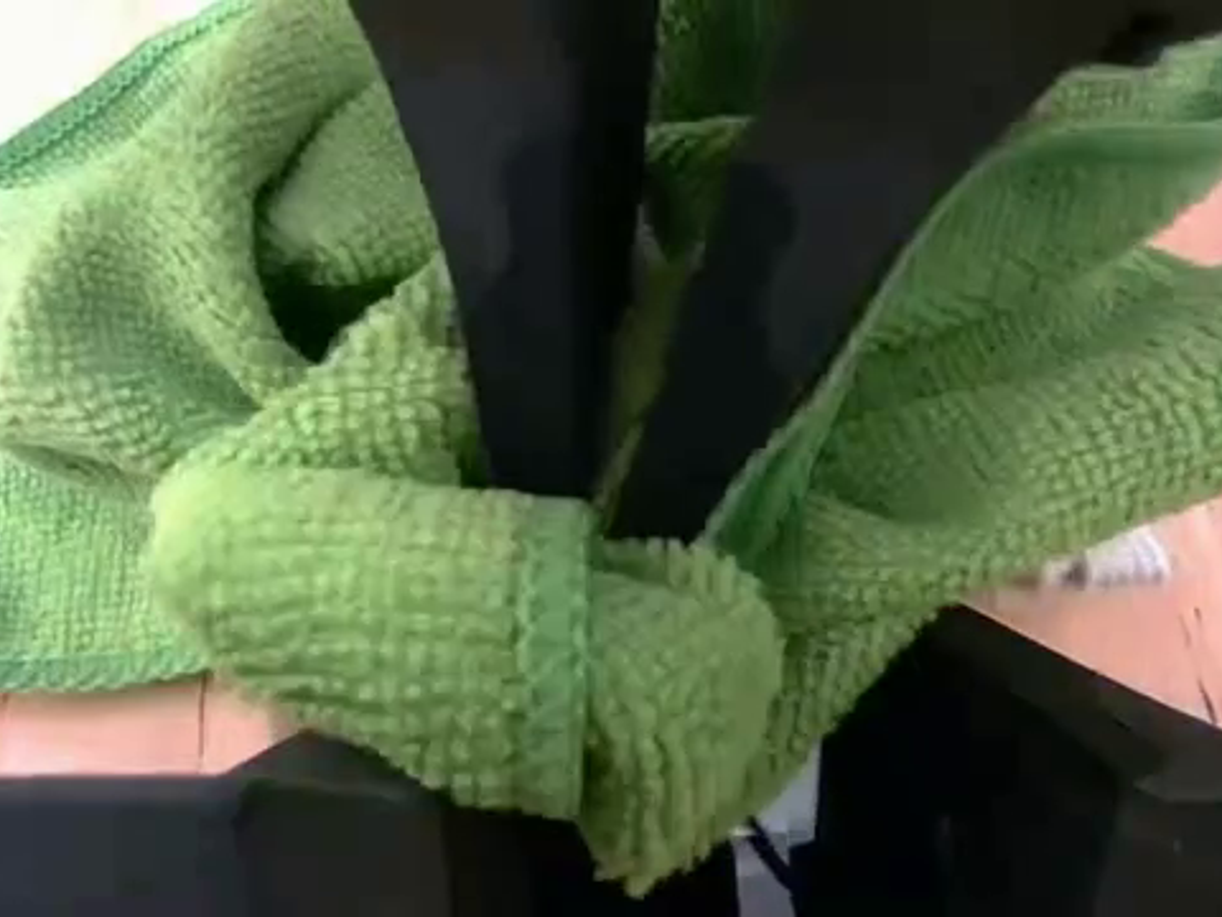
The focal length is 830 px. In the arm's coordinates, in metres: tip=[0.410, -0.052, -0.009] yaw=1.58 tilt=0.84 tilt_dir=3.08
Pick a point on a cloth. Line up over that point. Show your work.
Cloth: at (663, 699)
Spot straight below the gripper: (727, 610)
Offset right in the picture ≈ -0.012 m
Offset up in the picture ≈ -0.020 m
Picture right, in the arm's axes = (cos(yaw), sin(yaw)) = (cos(1.58), sin(1.58)) = (-0.009, 1.000)
Picture up, in the arm's axes = (-sin(yaw), cos(yaw)) = (-1.000, -0.009)
Move = offset right × picture right + offset up × picture up = -0.012 × (-0.009, 1.000) + (-0.020) × (-1.000, -0.009) = (0.020, -0.012) m
Goal = tip + move = (0.410, -0.052) + (0.020, -0.012) = (0.430, -0.064) m
Length of the move = √(0.020² + (-0.012)²) = 0.023 m
Lined up before the move (within 0.02 m)? 0.023 ≥ 0.02, so no
